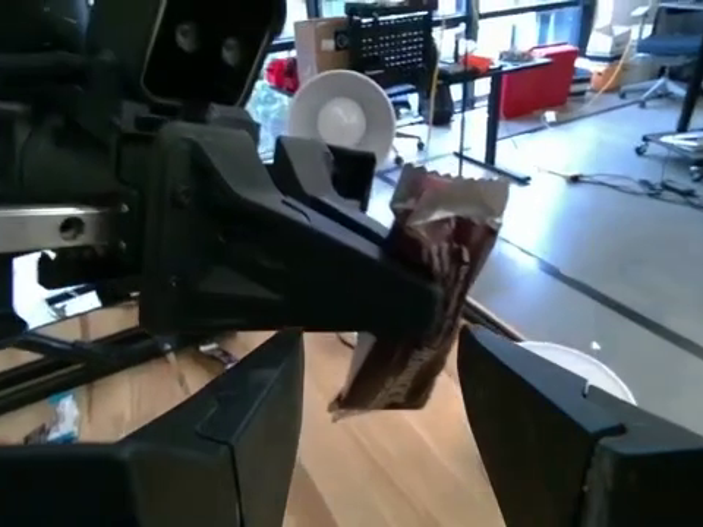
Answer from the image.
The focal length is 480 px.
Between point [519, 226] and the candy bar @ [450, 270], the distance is 111.8 inches.
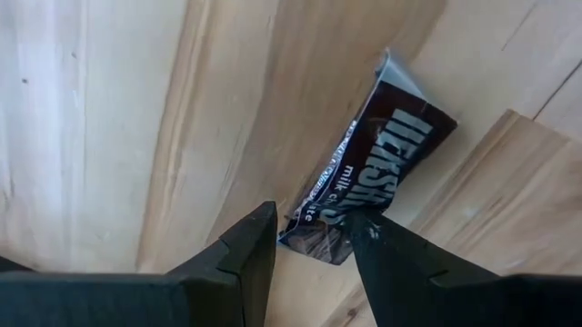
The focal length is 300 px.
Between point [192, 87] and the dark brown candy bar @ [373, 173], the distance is 2.3 inches.
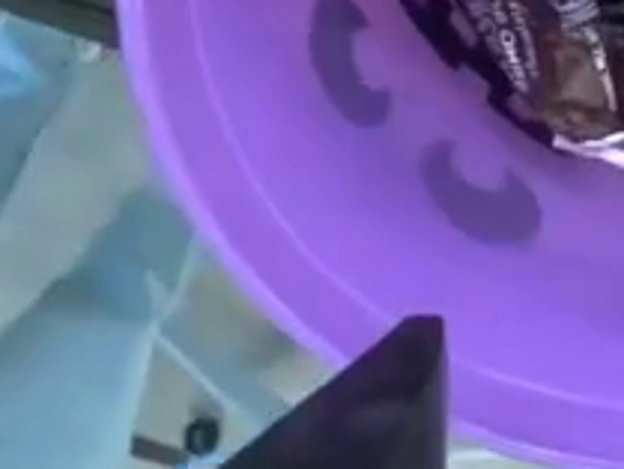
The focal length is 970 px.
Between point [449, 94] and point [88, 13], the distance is 4.7 inches.
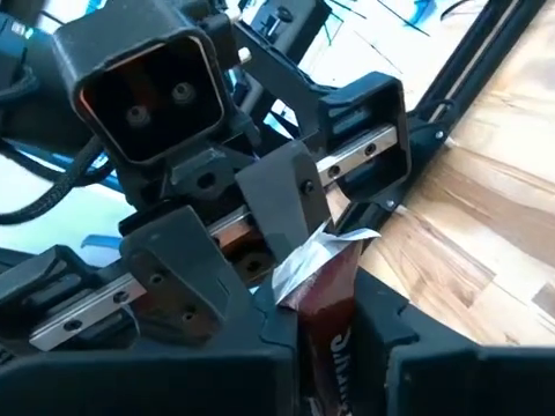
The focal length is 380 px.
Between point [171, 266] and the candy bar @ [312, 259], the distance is 2.5 inches.
